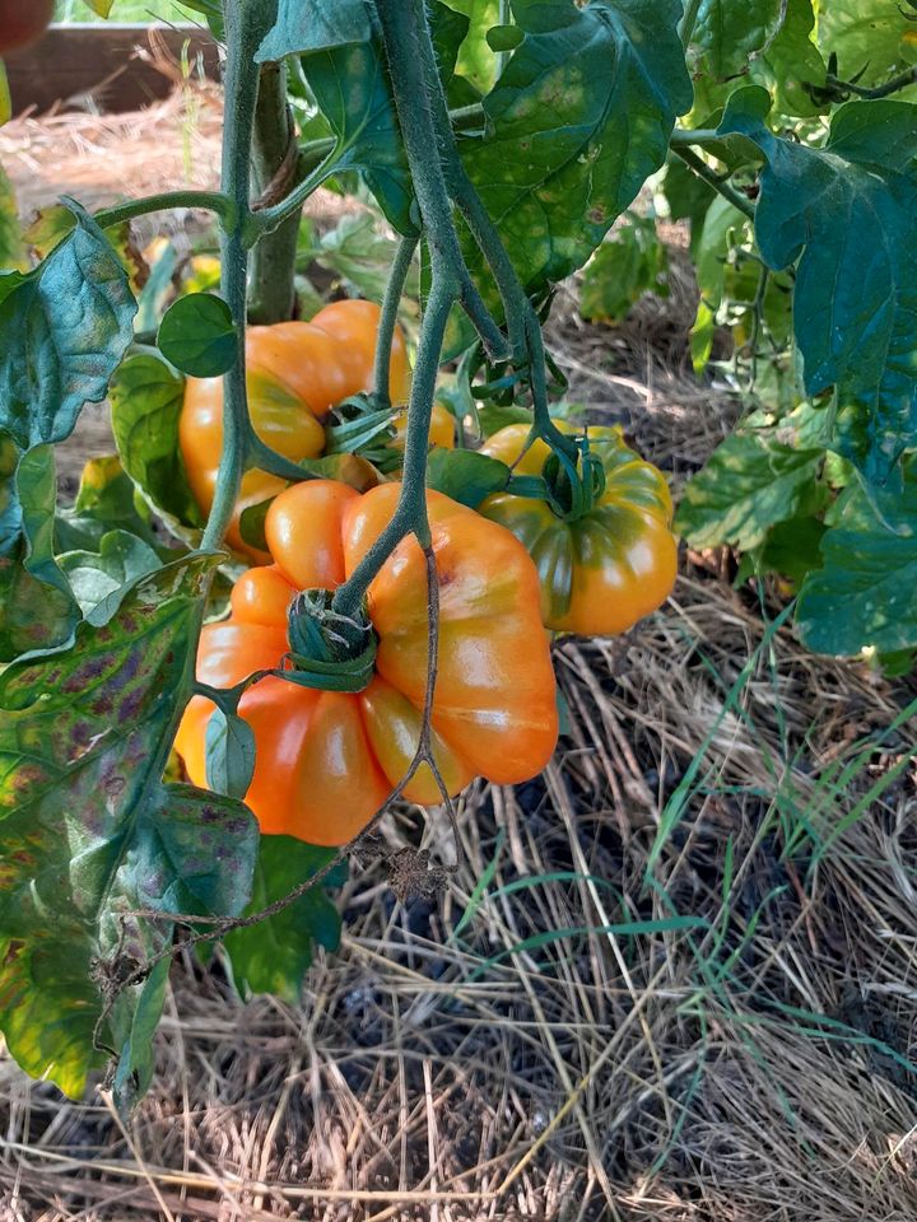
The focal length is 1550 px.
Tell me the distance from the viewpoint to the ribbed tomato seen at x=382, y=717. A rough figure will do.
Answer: 16 in.
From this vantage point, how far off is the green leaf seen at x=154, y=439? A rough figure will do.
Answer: 19 in.
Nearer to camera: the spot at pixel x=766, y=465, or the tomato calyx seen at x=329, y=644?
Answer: The tomato calyx seen at x=329, y=644.
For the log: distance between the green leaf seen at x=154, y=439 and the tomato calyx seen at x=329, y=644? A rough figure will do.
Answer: 5 in.
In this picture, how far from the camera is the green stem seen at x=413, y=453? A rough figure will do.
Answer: 15 in.
